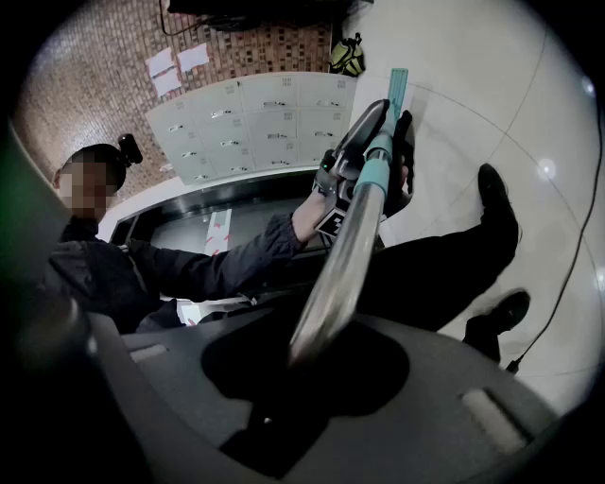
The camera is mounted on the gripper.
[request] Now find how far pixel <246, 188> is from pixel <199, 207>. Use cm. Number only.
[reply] 63.0
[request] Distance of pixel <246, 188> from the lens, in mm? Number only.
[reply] 1391
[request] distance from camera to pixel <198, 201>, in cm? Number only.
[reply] 136.9
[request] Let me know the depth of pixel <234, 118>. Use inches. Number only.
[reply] 35.7
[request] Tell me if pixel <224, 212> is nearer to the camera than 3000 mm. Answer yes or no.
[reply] yes
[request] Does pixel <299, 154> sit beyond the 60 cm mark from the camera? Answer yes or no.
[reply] yes
